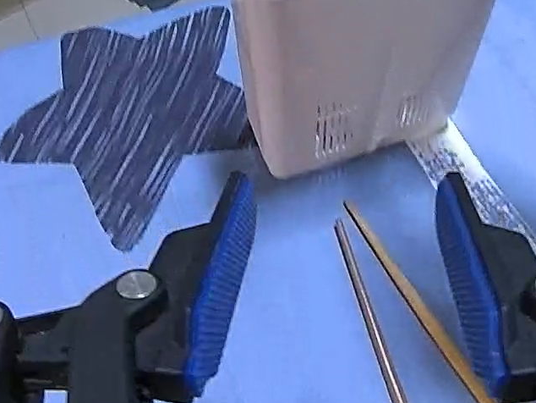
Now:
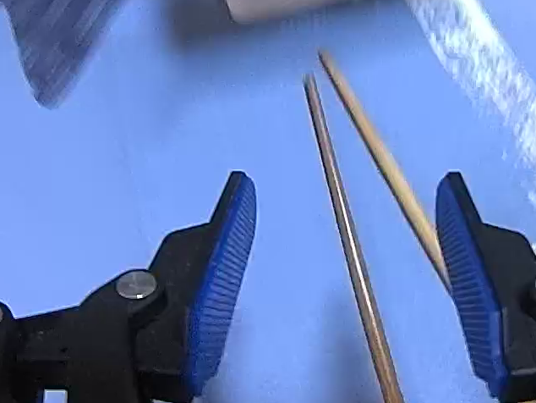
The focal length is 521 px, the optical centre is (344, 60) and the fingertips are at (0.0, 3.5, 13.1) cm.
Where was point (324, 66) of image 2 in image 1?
[349, 213]
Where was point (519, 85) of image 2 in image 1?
[506, 211]
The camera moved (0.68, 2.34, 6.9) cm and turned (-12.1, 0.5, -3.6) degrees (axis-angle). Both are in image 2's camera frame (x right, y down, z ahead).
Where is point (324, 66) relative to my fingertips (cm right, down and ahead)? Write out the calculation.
In image 1: (349, 213)
Lens distortion: too large to triangulate
Estimated depth ≈ 25.9 cm
Right of the camera = (x − centre x) × depth ÷ focal length = (324 − 344) × 25.9 ÷ 521 = -1.0 cm
Down from the camera = (y − centre y) × depth ÷ focal length = (66 − 60) × 25.9 ÷ 521 = 0.3 cm
Offset = (right, down, depth) − fingertips = (-1.0, 0.3, 25.9) − (0.0, 3.5, 13.1) = (-1.0, -3.2, 12.8) cm
Would closing now pinch that exact spot? no
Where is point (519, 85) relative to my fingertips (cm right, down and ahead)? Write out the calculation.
In image 1: (506, 211)
Lens distortion: too large to triangulate
Estimated depth ≈ 26.7 cm
Right of the camera ≈ 9.4 cm
Down from the camera ≈ 1.3 cm
Offset = (right, down, depth) − fingertips = (9.4, 1.3, 26.7) − (0.0, 3.5, 13.1) = (9.4, -2.2, 13.6) cm
Would closing now pinch that exact spot? no
